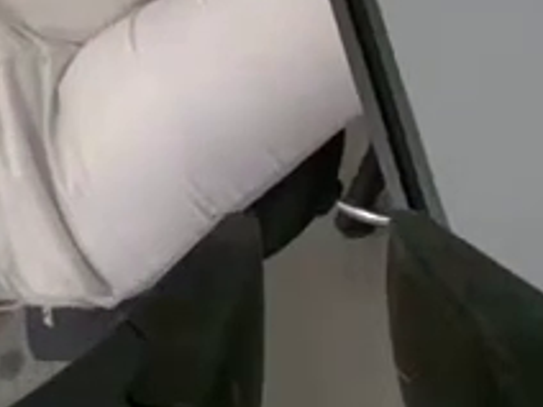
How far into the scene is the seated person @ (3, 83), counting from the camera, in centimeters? 67 centimeters
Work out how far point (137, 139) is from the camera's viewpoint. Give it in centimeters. 64 centimeters
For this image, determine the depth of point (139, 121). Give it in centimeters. 63 centimeters
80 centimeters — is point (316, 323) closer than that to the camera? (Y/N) N
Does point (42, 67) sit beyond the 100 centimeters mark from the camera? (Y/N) N
